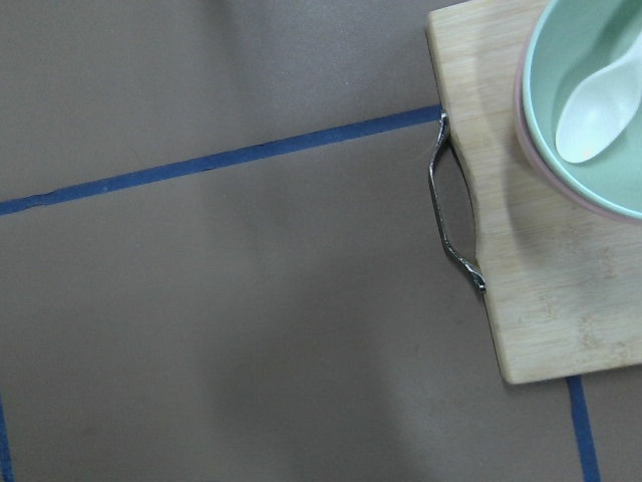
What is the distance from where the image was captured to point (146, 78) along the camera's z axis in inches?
12.98

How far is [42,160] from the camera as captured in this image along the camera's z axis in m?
0.339

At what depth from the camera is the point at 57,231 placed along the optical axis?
337 mm

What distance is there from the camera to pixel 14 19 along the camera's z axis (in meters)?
0.343

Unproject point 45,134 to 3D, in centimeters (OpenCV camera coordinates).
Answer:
(-20.3, -7.7, 33.9)

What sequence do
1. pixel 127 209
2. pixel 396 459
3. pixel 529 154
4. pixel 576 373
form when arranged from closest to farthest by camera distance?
pixel 529 154 < pixel 576 373 < pixel 396 459 < pixel 127 209

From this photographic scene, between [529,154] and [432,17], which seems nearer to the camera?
[529,154]

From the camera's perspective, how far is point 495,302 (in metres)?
0.288

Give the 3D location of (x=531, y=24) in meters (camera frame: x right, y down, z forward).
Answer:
(0.128, -0.131, 0.283)

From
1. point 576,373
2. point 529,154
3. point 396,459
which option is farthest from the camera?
point 396,459

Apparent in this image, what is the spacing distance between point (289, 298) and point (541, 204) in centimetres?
17.1

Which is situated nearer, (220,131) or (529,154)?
(529,154)

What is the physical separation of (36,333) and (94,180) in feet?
0.397

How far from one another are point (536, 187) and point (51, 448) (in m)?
0.380

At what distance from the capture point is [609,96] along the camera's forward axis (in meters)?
0.243

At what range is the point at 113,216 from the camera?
1.090 ft

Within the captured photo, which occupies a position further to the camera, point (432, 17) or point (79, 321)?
point (79, 321)

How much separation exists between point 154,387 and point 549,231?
0.282 metres

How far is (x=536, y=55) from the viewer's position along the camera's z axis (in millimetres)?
225

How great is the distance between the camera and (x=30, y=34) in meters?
0.341

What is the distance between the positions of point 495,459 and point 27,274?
351 millimetres

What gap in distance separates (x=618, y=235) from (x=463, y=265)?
0.298 feet

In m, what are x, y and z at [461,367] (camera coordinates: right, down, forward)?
(0.091, 0.083, 0.302)
